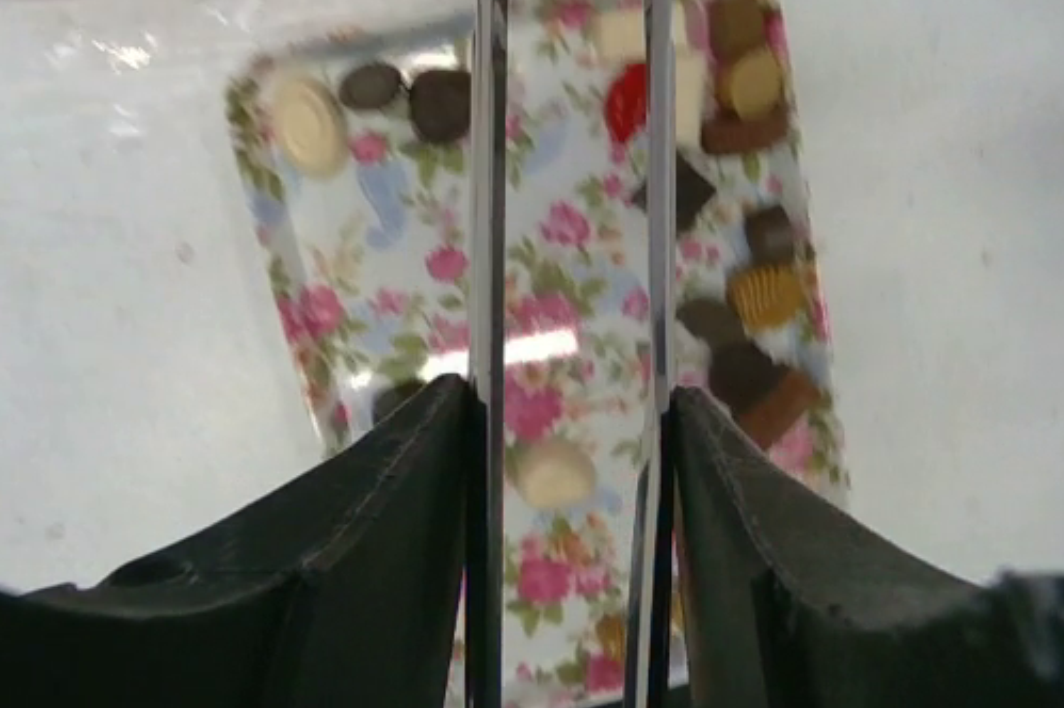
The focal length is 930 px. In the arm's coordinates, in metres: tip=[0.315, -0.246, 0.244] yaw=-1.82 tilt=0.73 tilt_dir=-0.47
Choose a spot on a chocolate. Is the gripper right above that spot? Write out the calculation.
Chocolate: at (440, 84)
Going straight down, the gripper lands at: (484, 239)
Gap right in the image: about -0.017 m
Gap up in the image: about 0.061 m
Image right, in the arm's axes = (cos(yaw), sin(yaw)) = (cos(-1.82), sin(-1.82)) = (-0.247, -0.969)
Image up, in the arm's axes = (-sin(yaw), cos(yaw)) = (0.969, -0.247)
Move = gap right * image right + gap up * image up = -0.017 * (-0.247, -0.969) + 0.061 * (0.969, -0.247) = (0.063, 0.001) m
Target = tip + move = (0.315, -0.246) + (0.063, 0.001) = (0.378, -0.245) m
Length of the move = sqrt(0.063^2 + 0.001^2) = 0.063 m
Lined up (within 0.02 m)? 0.063 >= 0.02, so no
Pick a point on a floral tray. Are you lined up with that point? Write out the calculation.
Floral tray: at (359, 220)
Going straight down, the gripper lands at: (484, 239)
Gap right in the image: about -0.049 m
Gap up in the image: about 0.008 m
Image right, in the arm's axes = (cos(yaw), sin(yaw)) = (cos(-1.82), sin(-1.82)) = (-0.247, -0.969)
Image up, in the arm's axes = (-sin(yaw), cos(yaw)) = (0.969, -0.247)
Move = gap right * image right + gap up * image up = -0.049 * (-0.247, -0.969) + 0.008 * (0.969, -0.247) = (0.020, 0.046) m
Target = tip + move = (0.315, -0.246) + (0.020, 0.046) = (0.335, -0.200) m
Length of the move = sqrt(0.020^2 + 0.046^2) = 0.050 m
Lined up (within 0.02 m)? 0.050 >= 0.02, so no
